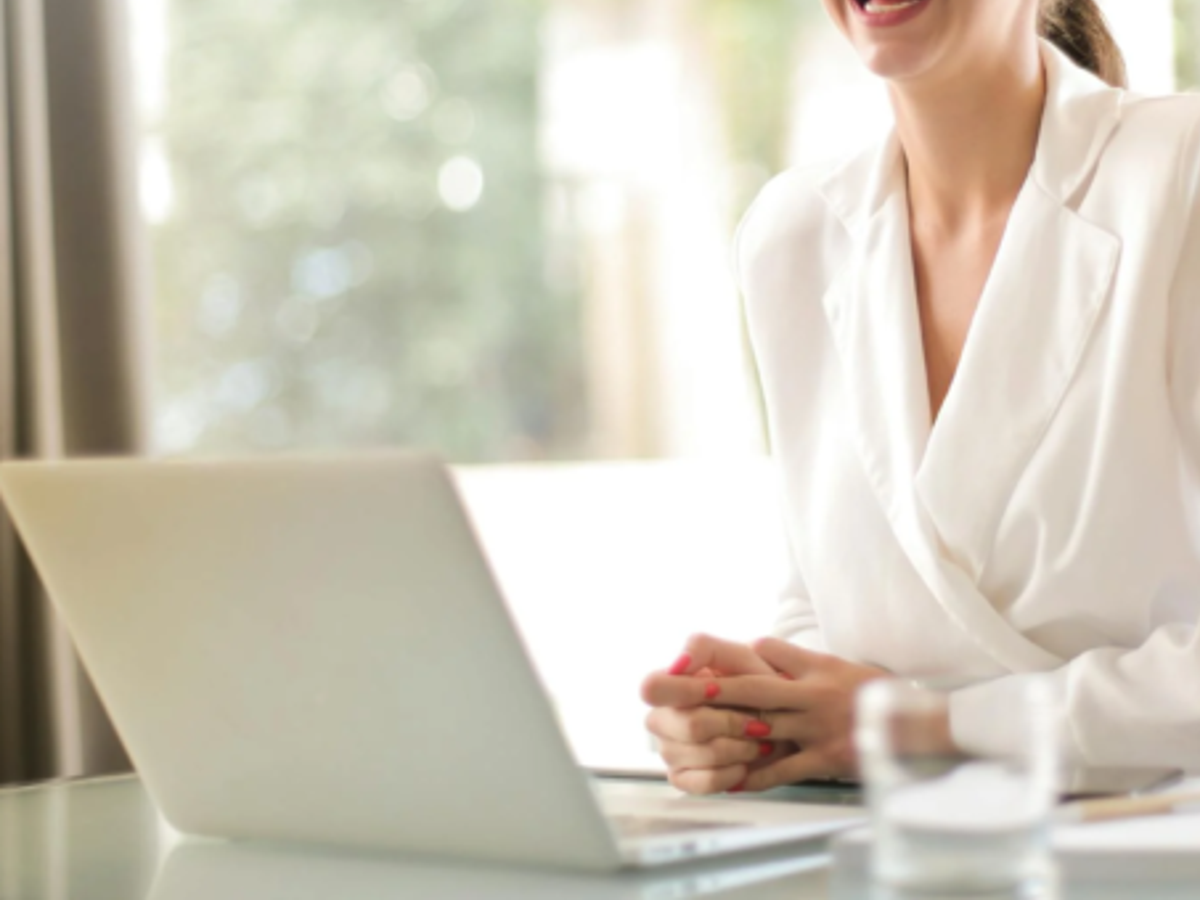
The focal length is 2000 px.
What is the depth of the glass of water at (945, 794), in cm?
82.6
